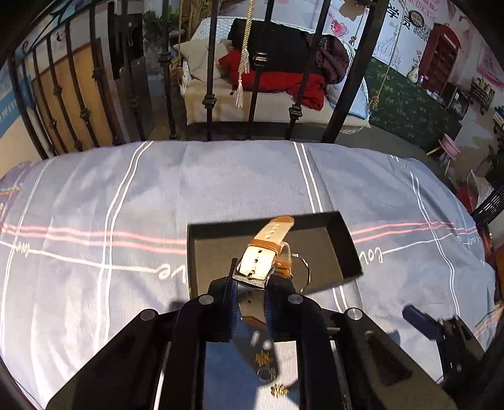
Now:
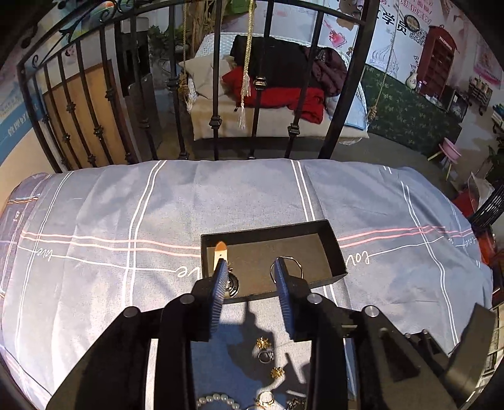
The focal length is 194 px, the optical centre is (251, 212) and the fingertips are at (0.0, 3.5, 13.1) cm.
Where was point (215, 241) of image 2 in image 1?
[205, 234]
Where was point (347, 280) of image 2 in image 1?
[359, 281]
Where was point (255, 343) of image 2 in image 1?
[254, 358]
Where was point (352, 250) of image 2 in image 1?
[363, 246]
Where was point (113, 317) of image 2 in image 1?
[89, 322]
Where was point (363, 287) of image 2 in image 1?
[376, 289]
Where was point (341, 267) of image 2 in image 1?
[356, 266]
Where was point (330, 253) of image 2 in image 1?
[340, 250]
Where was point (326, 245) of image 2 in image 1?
[335, 241]
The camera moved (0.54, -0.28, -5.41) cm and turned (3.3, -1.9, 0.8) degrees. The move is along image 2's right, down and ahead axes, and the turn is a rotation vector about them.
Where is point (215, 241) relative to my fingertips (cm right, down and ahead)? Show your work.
Same point in image 1: (205, 234)
Lens distortion: small
With the camera's turn undone = (205, 234) rotated by (-3.3, 1.9, -0.8) degrees = (212, 246)
Parallax in y = 246 − 241 = 5 px, too small to triangulate
Depth by eye ≈ 28.5 cm
Right of the camera ≈ -5.4 cm
Down from the camera ≈ 4.4 cm
From the fingertips = (right, down, depth) − fingertips = (-5.4, 4.4, 28.5) − (0.0, 3.5, 13.1) = (-5.4, 0.9, 15.4) cm
Would the fingertips close on that exact spot? no
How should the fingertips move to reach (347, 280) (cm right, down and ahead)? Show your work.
Same point in image 1: (359, 281)
Lens distortion: too large to triangulate
Depth by eye ≈ 27.3 cm
Right of the camera ≈ 15.5 cm
Down from the camera ≈ 10.9 cm
From the fingertips = (right, down, depth) − fingertips = (15.5, 10.9, 27.3) − (0.0, 3.5, 13.1) = (15.5, 7.4, 14.2) cm
Would the fingertips close on that exact spot? no
